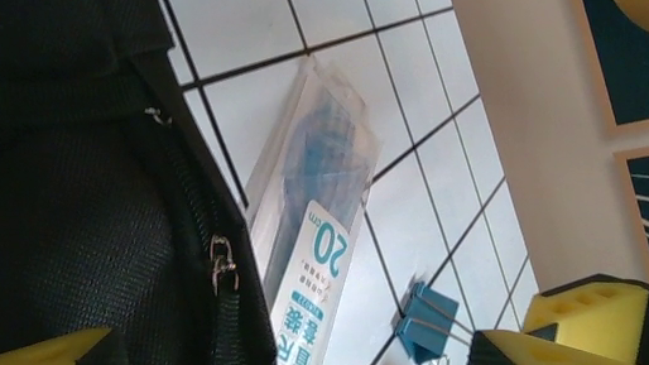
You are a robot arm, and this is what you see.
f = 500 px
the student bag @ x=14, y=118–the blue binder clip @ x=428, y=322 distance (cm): 30
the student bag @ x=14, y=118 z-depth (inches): 5
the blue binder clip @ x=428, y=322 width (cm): 4
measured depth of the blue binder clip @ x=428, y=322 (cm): 35
